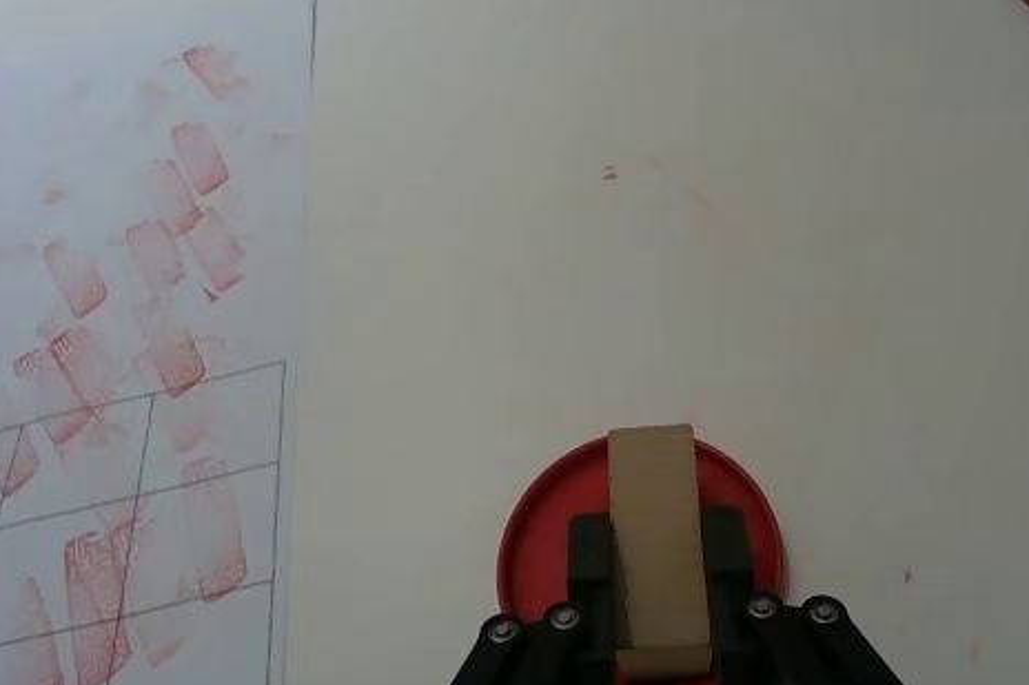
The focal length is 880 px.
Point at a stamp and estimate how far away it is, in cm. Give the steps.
Pixel: (657, 528)
Edges: (650, 426), (666, 676)
Size in pixels = √((666 − 650)² + (676 − 426)²) = 251 px
Physical size ≈ 4.8 cm
Depth = focal length × physical size / size in pixels = 880 × 4.8 / 251 = 16.8 cm
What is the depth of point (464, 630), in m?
0.21
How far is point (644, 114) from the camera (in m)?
0.28
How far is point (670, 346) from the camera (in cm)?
24.6
